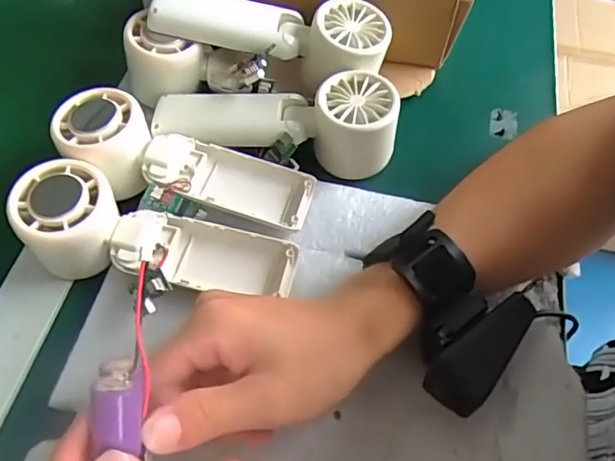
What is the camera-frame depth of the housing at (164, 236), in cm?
32.4
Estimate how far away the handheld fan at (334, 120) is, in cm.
37.3
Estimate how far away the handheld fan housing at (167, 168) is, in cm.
35.3
